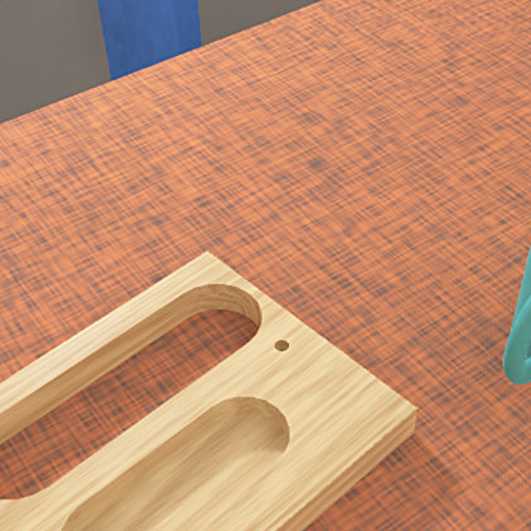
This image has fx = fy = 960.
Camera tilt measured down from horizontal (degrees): 44°
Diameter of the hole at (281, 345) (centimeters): 0.8 cm
